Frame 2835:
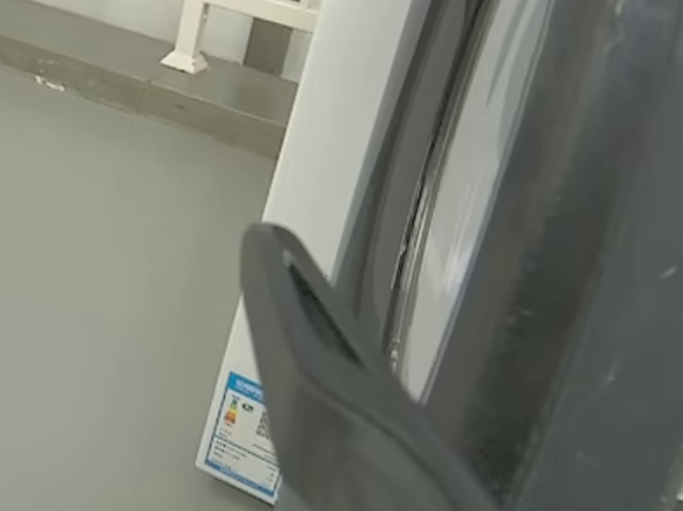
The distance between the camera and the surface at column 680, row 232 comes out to 13.8 centimeters.
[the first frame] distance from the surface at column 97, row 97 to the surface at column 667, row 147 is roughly 130.9 centimeters
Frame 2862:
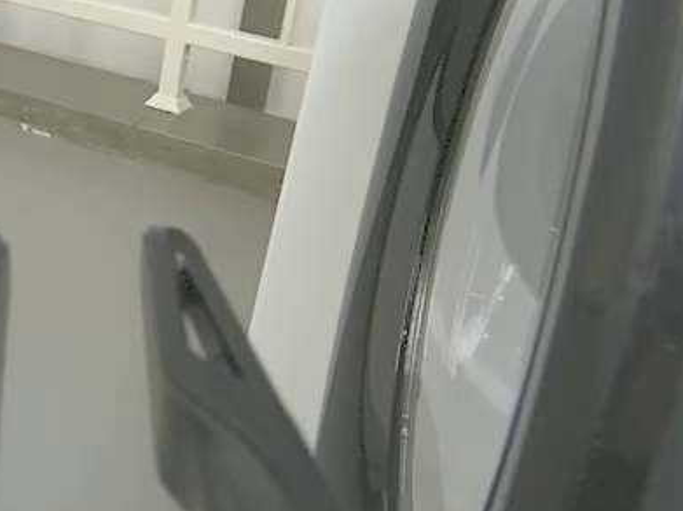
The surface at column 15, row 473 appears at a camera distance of 76.6 centimeters.
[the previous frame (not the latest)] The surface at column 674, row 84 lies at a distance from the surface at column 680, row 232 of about 2.1 centimeters.
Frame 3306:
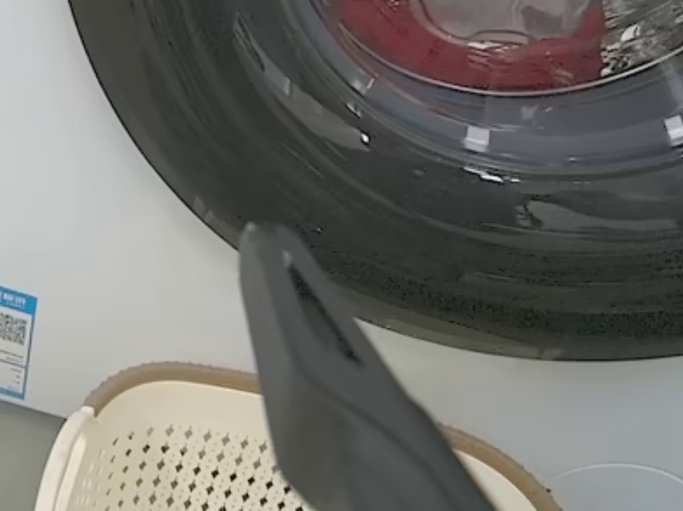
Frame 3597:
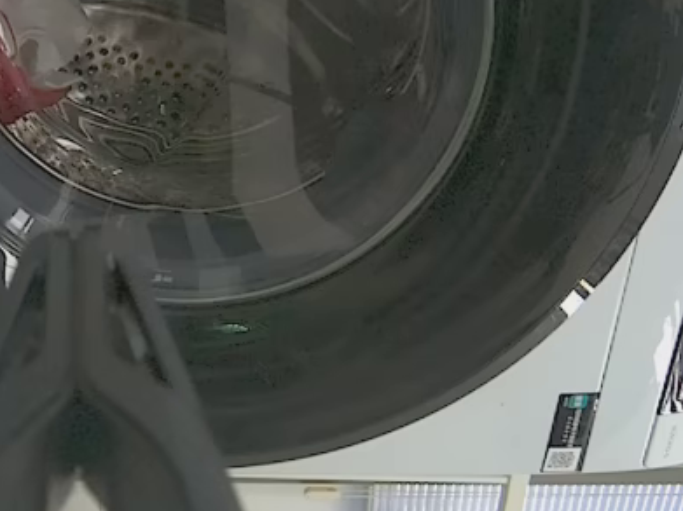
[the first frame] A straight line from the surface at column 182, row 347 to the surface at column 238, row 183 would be 40.1 centimeters long.
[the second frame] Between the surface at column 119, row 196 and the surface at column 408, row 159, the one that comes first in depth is the surface at column 408, row 159.
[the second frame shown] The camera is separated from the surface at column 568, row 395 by 14.6 centimeters.
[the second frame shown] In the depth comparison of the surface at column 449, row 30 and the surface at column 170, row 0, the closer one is the surface at column 449, row 30.
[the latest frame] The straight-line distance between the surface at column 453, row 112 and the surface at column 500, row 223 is 5.6 centimeters.
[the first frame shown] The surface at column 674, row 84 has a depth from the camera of 13.3 centimeters.
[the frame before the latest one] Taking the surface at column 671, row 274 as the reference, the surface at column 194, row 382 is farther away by 7.6 centimeters.
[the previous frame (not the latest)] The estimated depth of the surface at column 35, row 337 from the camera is 54.5 centimeters.
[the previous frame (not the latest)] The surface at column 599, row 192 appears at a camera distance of 46.6 centimeters.
